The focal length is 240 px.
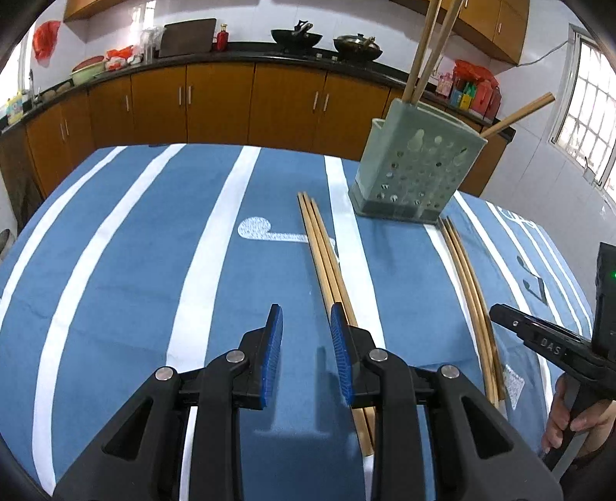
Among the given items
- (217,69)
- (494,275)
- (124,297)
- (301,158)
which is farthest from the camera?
(217,69)

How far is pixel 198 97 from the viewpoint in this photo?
1.02 m

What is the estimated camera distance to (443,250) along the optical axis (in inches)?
10.66

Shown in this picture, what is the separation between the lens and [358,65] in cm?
119.0

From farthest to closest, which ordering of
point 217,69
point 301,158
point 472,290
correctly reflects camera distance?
point 217,69 → point 301,158 → point 472,290

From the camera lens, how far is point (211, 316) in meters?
0.16

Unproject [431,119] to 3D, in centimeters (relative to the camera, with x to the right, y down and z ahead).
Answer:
(12.1, -12.8, 18.4)

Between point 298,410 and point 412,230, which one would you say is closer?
point 298,410

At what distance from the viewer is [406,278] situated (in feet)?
0.74

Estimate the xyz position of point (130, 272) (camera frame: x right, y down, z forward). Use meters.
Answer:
(-0.158, 0.019, 0.168)

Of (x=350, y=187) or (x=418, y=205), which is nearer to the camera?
(x=418, y=205)

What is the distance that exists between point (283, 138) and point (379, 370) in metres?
1.43

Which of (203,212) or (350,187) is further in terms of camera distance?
(350,187)

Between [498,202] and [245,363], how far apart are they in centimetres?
220.7

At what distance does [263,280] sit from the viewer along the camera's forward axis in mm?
194

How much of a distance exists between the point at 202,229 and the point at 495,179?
2224 millimetres

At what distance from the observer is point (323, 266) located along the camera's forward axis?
20.9 centimetres

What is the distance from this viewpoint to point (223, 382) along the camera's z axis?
6.1 centimetres

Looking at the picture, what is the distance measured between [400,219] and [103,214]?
37.4cm

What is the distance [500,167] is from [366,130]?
4.191 ft

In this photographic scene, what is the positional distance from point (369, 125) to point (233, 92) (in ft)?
2.68

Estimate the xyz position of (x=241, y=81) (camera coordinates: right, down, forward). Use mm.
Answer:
(-356, -904, 1005)

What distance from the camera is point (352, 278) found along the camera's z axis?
214mm
